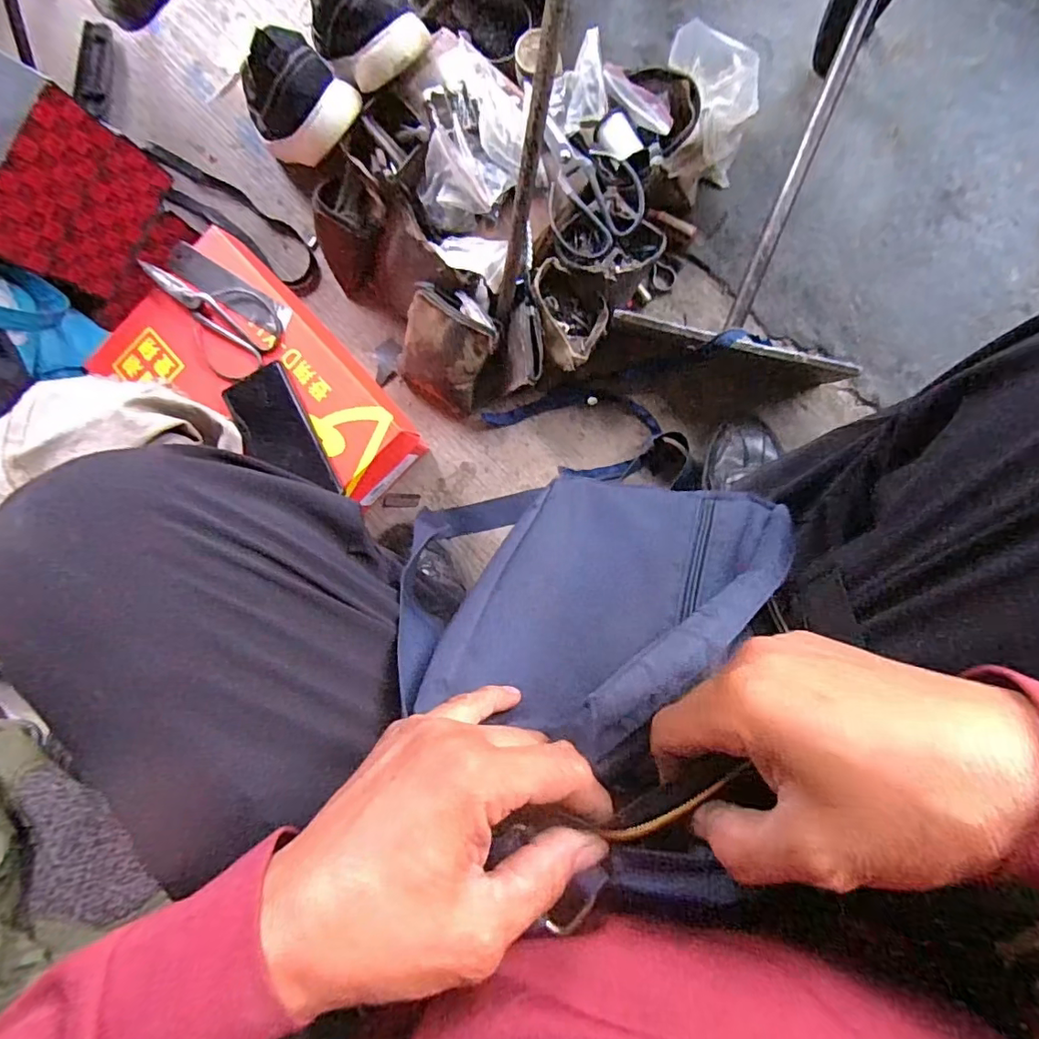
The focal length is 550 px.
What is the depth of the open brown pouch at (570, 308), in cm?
60.7
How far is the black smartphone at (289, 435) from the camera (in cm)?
57.2
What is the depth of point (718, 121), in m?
0.540
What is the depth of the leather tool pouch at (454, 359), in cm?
63.2
